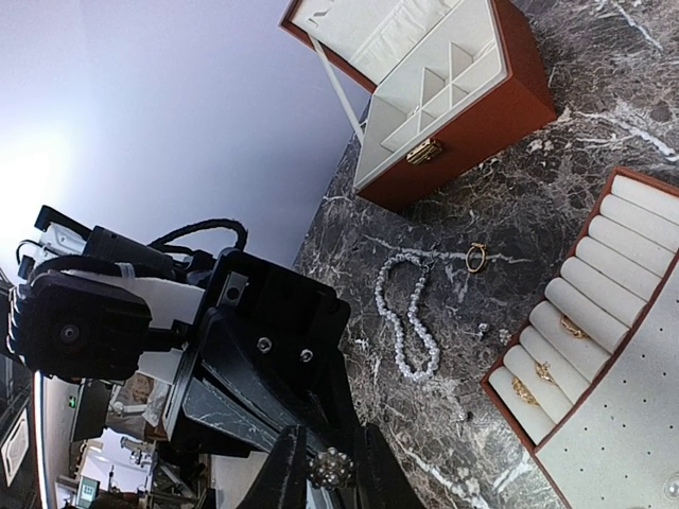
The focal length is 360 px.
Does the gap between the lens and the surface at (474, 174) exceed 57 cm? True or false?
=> False
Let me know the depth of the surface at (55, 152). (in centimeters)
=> 61.0
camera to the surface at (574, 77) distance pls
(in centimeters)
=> 22.4
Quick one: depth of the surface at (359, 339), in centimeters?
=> 40.4
